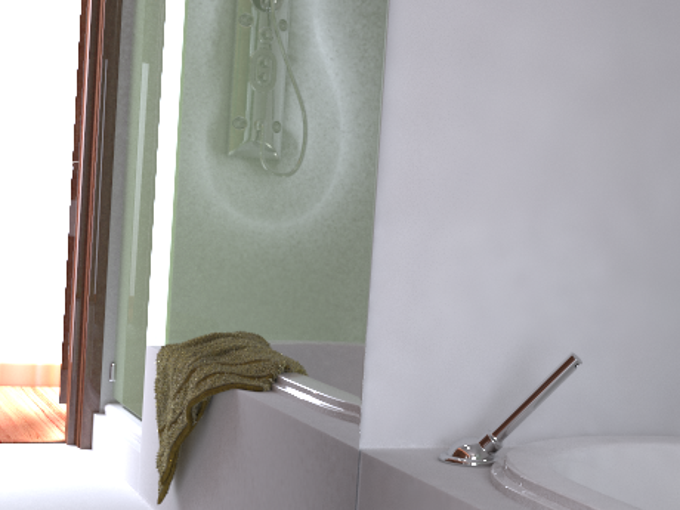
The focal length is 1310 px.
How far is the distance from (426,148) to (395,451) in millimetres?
550

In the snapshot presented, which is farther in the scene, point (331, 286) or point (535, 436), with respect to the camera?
point (535, 436)

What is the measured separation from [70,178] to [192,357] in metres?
0.35

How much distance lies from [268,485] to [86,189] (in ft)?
1.93

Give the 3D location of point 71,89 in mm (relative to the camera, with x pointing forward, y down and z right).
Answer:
(2135, -259, -418)

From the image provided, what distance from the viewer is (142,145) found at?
218 cm

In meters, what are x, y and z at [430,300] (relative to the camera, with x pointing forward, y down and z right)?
(2.39, 0.08, 0.17)

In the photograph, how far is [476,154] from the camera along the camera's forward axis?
2.41m

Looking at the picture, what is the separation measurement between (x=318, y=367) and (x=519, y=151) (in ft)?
1.83

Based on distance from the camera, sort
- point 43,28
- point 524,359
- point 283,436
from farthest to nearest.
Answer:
1. point 524,359
2. point 283,436
3. point 43,28

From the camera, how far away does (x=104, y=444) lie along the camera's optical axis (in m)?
2.18

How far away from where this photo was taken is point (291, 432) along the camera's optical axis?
7.51 feet

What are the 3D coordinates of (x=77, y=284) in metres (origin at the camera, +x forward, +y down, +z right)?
(2.15, 0.05, -0.42)

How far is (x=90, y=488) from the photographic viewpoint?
2.17 metres

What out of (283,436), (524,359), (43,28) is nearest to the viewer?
(43,28)

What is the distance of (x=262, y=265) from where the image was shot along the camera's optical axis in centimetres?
226

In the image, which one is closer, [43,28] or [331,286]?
[43,28]

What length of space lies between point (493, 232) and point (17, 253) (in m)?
0.85

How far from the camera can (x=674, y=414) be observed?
259 cm

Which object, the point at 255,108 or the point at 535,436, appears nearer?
the point at 255,108

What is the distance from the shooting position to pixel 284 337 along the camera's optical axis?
2.27 metres

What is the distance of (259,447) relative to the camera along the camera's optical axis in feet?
7.44

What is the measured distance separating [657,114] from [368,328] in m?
0.73
